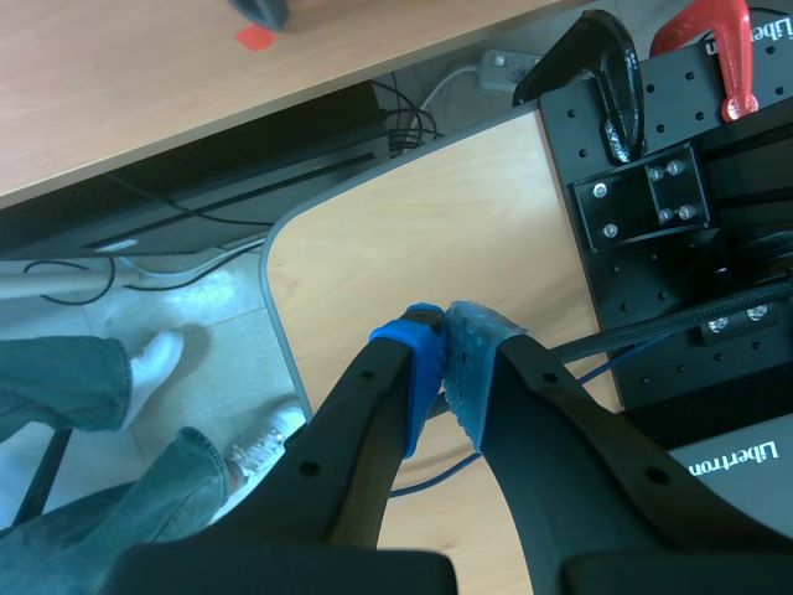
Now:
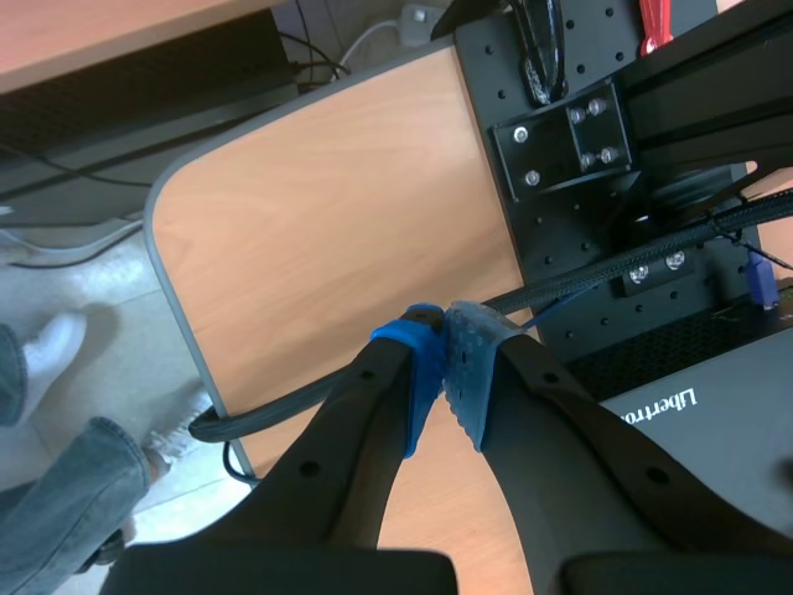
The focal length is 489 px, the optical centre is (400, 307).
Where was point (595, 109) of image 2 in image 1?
[673, 170]
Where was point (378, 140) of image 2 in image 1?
[466, 194]
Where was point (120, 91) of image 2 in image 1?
[238, 145]
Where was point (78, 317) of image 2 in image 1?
[177, 336]
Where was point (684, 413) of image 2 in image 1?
[764, 466]
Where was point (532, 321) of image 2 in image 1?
[606, 365]
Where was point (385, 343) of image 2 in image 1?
on the gripper
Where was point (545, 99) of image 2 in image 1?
[625, 158]
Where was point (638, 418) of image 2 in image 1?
[715, 467]
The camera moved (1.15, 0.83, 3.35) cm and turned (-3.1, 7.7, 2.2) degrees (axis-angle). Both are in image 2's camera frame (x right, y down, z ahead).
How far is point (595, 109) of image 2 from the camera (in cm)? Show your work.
Same point in image 1: (673, 170)
Lens distortion: small
With the camera's turn undone = (673, 170) rotated by (3.1, -7.7, -2.2) degrees = (590, 142)
Parallax in y = 142 - 109 = 33 px
Pixels from centre = 142 - 307 = -165 px
Depth = (focal length × move down - pixels from centre × move ahead) / parallax = (489 × 0.83 - (-165) × 3.35) / 33 = (405.87 - (-552.75)) / 33 = 958.62 / 33 = 29.0 cm
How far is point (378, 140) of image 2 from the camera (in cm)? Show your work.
Same point in image 1: (466, 194)
Lens distortion: small
With the camera's turn undone = (466, 194) rotated by (3.1, -7.7, -2.2) degrees = (395, 166)
Parallax in y = 166 - 140 = 26 px
Pixels from centre = 166 - 307 = -141 px
Depth = (focal length × move down - pixels from centre × move ahead) / parallax = (489 × 0.83 - (-141) × 3.35) / 26 = (405.87 - (-472.35)) / 26 = 878.22 / 26 = 33.8 cm
